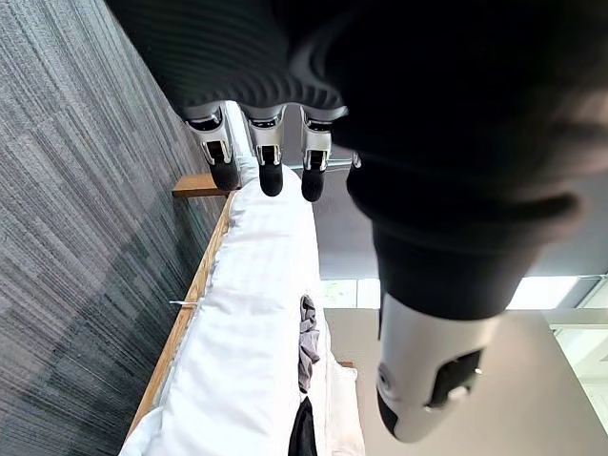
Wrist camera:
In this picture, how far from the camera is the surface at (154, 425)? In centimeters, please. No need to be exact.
approximately 49 centimeters
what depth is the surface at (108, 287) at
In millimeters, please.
approximately 825 millimeters
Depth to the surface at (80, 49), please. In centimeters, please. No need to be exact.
approximately 75 centimeters
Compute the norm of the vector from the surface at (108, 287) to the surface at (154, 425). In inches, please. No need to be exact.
approximately 18 inches
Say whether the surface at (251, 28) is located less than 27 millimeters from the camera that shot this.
no
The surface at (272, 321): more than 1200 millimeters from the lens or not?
no
